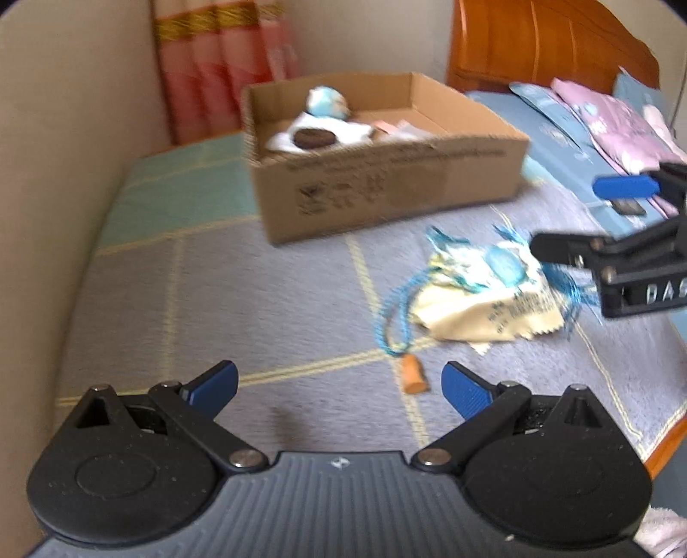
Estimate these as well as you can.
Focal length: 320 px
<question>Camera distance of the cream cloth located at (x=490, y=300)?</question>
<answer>About 177 mm.</answer>
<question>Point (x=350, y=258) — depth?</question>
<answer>About 247 mm.</answer>
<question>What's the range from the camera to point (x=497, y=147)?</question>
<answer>About 235 mm.</answer>
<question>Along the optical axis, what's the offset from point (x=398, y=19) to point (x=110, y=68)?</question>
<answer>About -548 mm.</answer>
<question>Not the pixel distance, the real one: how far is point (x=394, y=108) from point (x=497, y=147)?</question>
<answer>About 249 mm.</answer>
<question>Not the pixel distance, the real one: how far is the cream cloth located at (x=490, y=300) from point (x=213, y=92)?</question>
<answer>About 716 mm.</answer>
